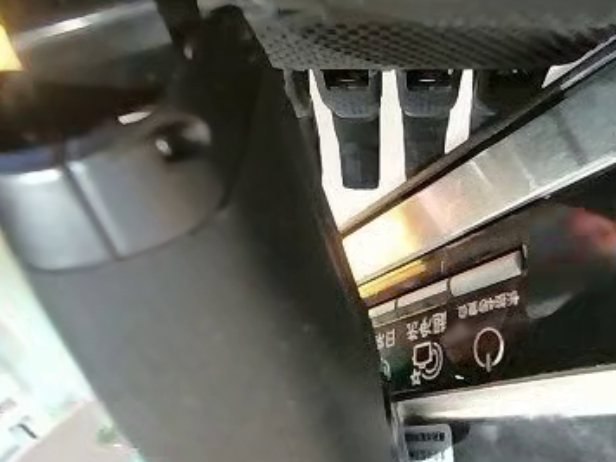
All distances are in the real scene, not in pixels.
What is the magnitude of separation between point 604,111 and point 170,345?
72mm

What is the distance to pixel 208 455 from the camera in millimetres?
74

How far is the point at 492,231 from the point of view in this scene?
0.097 metres

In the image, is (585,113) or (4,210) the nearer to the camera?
(4,210)

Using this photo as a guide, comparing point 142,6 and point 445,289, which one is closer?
point 142,6

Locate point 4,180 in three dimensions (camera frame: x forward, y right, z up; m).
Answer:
(0.056, -0.029, 0.005)

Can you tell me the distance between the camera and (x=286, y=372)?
66mm

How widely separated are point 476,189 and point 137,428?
0.073 m

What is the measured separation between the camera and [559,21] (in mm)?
62

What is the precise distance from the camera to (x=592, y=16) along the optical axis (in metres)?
0.061

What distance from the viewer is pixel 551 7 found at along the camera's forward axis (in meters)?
0.058

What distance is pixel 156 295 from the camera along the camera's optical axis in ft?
0.195

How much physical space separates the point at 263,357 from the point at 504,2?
49mm

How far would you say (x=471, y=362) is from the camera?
94mm

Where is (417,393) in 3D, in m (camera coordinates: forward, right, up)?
(0.104, 0.023, -0.034)

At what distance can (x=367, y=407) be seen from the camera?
0.078 m

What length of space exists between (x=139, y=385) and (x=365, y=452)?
0.036 meters

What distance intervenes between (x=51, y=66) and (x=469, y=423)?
0.270 ft

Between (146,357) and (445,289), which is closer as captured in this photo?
(146,357)

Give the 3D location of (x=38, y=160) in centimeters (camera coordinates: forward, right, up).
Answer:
(5.5, -2.5, 0.6)

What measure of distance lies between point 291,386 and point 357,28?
0.158 ft
